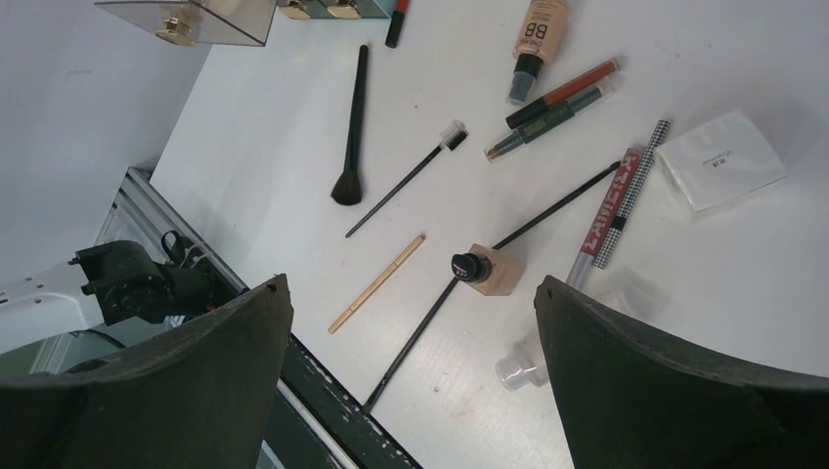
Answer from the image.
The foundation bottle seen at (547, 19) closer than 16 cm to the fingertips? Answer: No.
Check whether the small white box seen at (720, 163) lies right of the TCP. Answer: Yes.
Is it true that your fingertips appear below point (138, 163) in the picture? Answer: Yes.
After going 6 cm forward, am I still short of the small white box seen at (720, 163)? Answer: Yes.
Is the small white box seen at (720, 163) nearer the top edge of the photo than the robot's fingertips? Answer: Yes.
